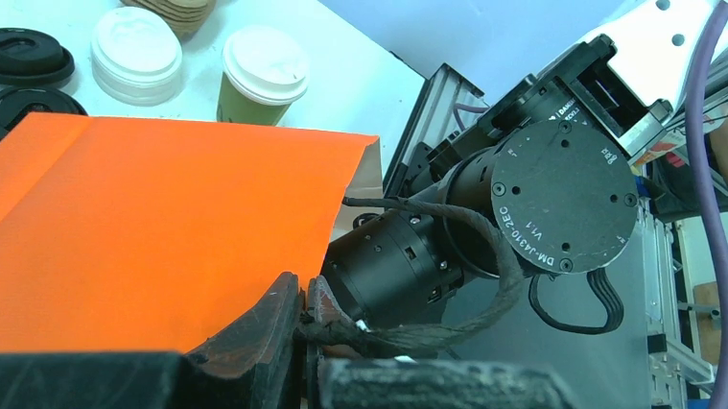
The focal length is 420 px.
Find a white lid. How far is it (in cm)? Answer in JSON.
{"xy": [266, 61], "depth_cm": 39.8}
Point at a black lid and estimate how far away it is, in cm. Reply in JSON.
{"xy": [14, 57], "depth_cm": 38.0}
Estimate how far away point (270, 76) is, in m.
0.393
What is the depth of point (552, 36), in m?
0.630
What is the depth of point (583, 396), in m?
0.570
